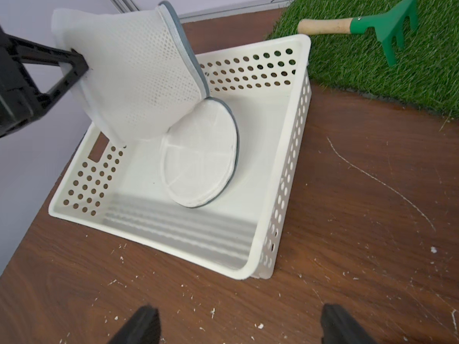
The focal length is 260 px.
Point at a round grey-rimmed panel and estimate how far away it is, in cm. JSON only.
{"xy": [198, 157], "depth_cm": 36.6}
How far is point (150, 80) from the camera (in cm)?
31.4
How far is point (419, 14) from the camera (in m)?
0.32
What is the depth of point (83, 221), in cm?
35.6
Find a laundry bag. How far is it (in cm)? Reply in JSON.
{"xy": [135, 73], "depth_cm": 30.6}
